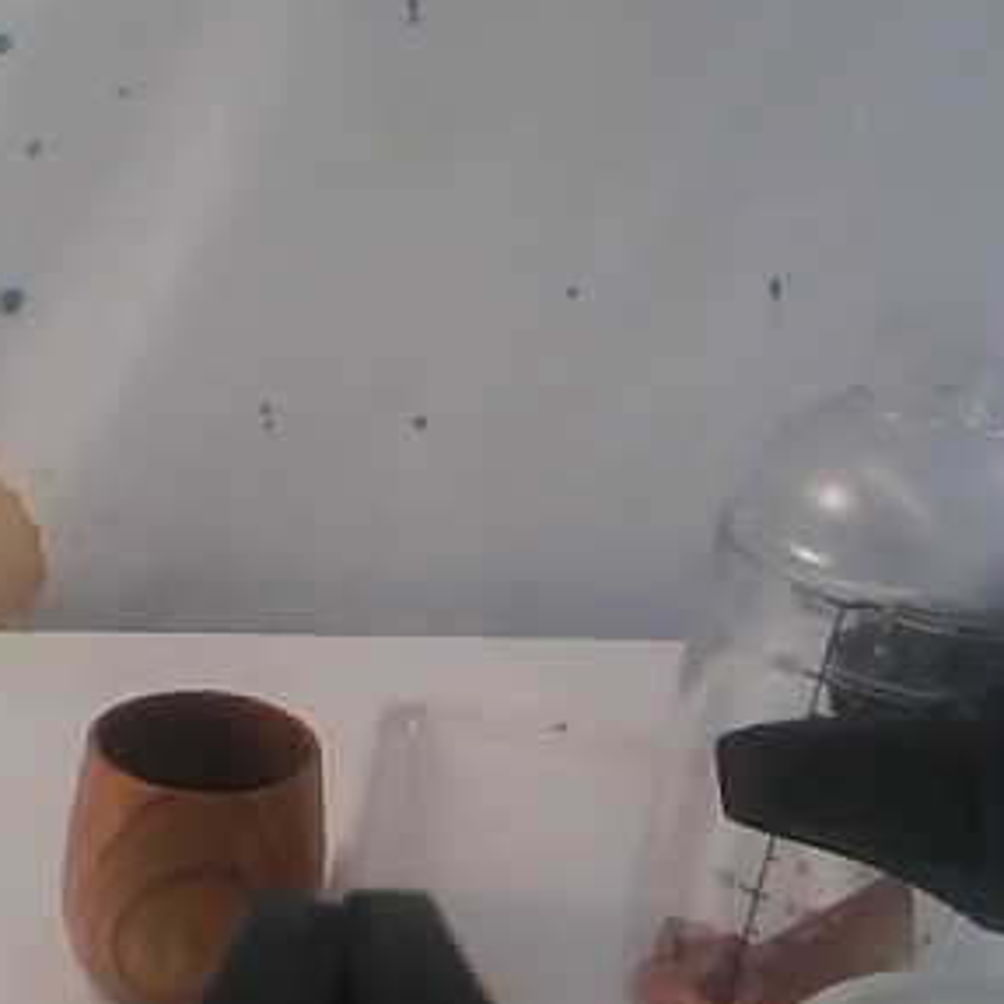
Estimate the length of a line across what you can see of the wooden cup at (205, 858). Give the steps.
Actual size ≈ 6.2 cm
Edges: (64, 858), (323, 858)
Size in pixels = 323 - 64 = 259 px
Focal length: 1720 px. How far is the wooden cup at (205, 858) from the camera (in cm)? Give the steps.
Distance from the camera = focal length × actual size / size in pixels = 1720 × 6.2 / 259 = 41.2 cm
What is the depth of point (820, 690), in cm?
36.1
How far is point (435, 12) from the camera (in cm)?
59.2
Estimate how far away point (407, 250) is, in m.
0.622
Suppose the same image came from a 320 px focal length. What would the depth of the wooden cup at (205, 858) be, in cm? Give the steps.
Distance from the camera = focal length × actual size / size in pixels = 320 × 6.2 / 259 = 7.7 cm
